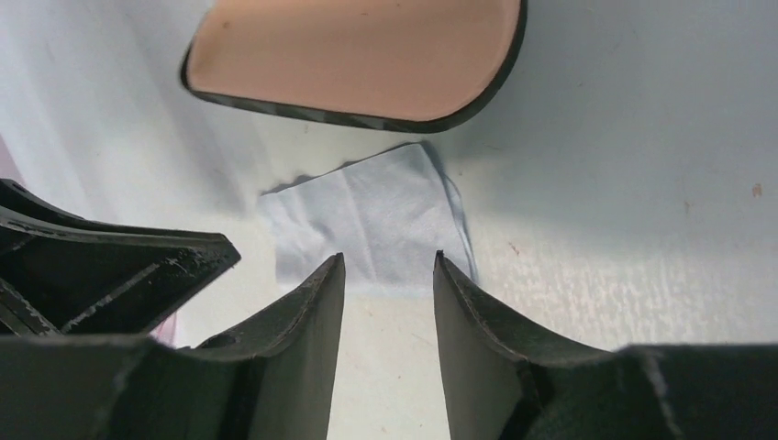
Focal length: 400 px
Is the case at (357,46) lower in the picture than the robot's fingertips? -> No.
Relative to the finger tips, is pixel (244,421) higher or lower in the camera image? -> In the camera image, pixel (244,421) appears lower than the finger tips.
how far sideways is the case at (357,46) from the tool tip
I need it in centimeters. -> Approximately 1.2 cm to the left.
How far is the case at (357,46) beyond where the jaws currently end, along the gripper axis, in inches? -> 2.6 in from the fingertips.
